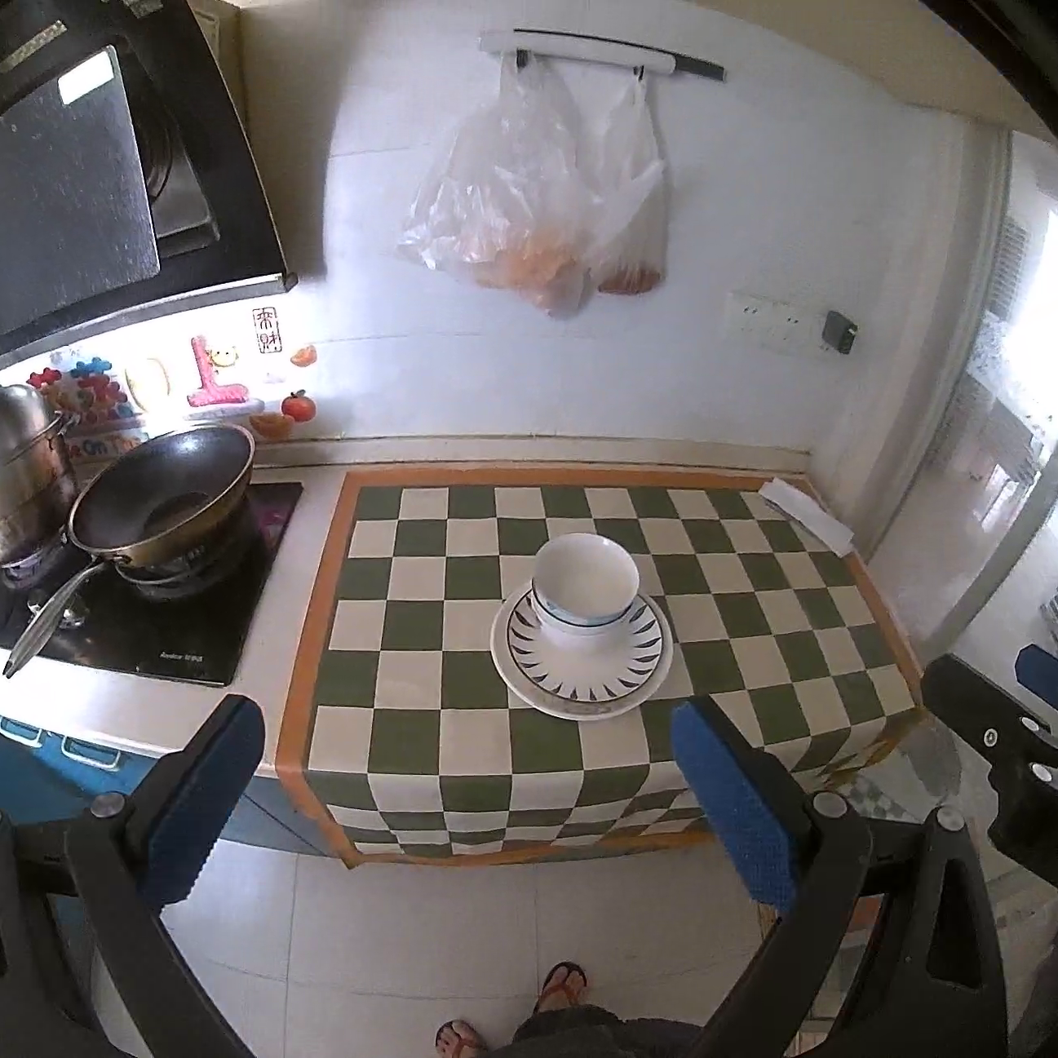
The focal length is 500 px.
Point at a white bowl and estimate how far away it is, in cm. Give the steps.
Pixel: (585, 590)
Opposite edges: (531, 578), (639, 578)
Size in the image = 639 − 531 = 108 px
Real size ≈ 11.3 cm
Depth = focal length × real size ÷ size in the image = 500 × 11.3 ÷ 108 = 52.3 cm
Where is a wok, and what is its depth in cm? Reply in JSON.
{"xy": [161, 500], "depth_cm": 68.4}
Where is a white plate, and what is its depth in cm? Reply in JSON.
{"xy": [581, 688], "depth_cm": 51.3}
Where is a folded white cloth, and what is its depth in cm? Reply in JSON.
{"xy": [809, 516], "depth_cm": 72.8}
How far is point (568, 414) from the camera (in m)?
0.801
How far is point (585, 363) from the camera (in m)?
0.735
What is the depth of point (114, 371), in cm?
70.7
